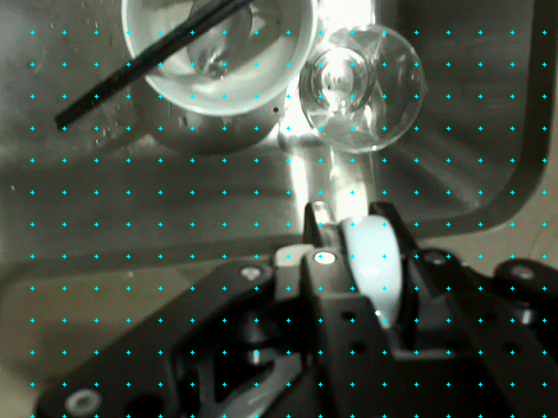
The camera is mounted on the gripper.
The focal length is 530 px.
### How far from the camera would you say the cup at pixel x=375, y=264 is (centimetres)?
13.7 centimetres

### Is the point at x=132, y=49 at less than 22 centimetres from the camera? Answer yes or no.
no

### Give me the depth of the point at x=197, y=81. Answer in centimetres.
35.6 centimetres

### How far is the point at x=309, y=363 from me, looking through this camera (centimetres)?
10.8 centimetres

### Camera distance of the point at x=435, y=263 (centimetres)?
12.8 centimetres

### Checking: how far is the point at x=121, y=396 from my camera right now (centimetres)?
8.5 centimetres

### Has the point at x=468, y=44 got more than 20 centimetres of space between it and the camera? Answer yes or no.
yes

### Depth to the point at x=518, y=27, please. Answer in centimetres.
23.2 centimetres

